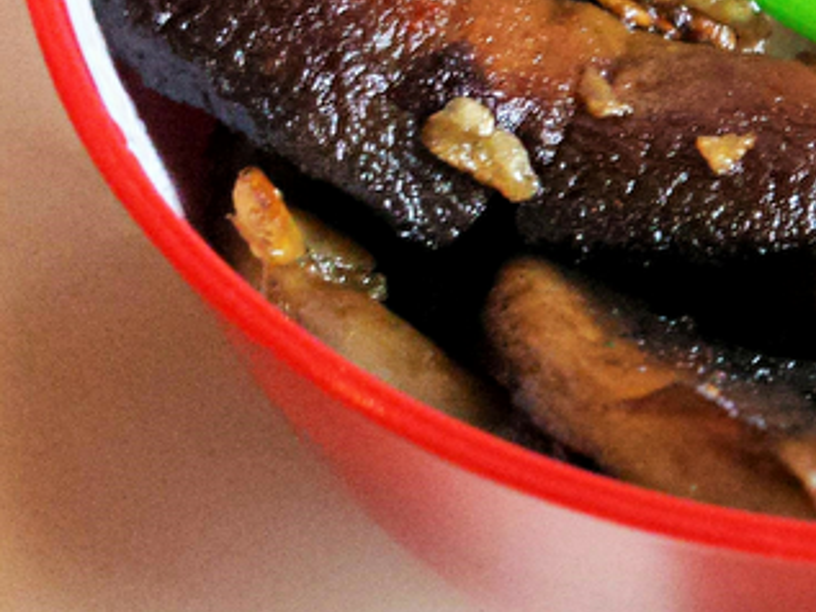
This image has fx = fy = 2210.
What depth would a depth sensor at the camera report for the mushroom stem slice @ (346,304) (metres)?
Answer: Looks like 0.15 m.
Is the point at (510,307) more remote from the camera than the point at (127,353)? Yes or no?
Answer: No
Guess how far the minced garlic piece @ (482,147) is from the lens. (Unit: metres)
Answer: That's 0.15 m.
